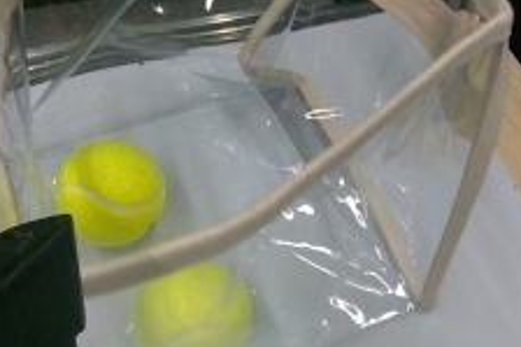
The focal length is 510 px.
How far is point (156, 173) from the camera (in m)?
0.32
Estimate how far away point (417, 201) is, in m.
0.37
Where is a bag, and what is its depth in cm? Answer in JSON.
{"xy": [145, 61], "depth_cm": 40.7}
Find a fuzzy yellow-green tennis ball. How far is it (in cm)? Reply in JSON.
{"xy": [110, 189], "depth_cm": 29.8}
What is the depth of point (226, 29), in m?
0.43
